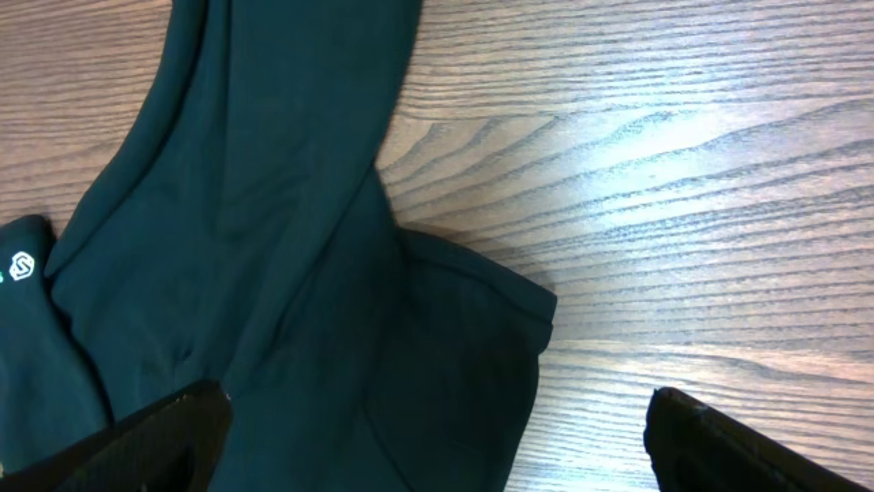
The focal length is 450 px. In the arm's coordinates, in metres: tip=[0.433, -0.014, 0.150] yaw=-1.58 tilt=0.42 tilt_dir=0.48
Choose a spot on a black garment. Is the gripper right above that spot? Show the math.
Black garment: at (235, 272)
Spot straight below the gripper: (491, 288)
Offset right in the image ~ -0.143 m
Offset up in the image ~ 0.004 m
Image right, in the arm's axes = (cos(yaw), sin(yaw)) = (cos(-1.58), sin(-1.58)) = (-0.009, -1.000)
Image up, in the arm's axes = (-sin(yaw), cos(yaw)) = (1.000, -0.009)
Move = offset right * image right + offset up * image up = -0.143 * (-0.009, -1.000) + 0.004 * (1.000, -0.009) = (0.005, 0.143) m
Goal = tip + move = (0.433, -0.014) + (0.005, 0.143) = (0.438, 0.129) m
Length of the move = sqrt(0.005**2 + 0.143**2) = 0.143 m
Lined up (within 0.02 m)? 0.143 >= 0.02, so no
